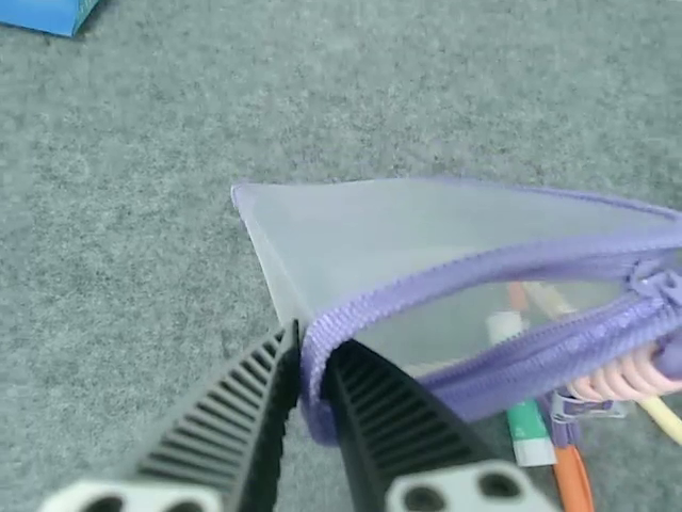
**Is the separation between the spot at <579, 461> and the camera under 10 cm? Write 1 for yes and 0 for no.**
0

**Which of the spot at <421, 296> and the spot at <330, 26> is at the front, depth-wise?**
The spot at <421, 296>

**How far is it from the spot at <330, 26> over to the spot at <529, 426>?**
About 31.5 cm

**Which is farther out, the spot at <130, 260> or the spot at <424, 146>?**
The spot at <424, 146>

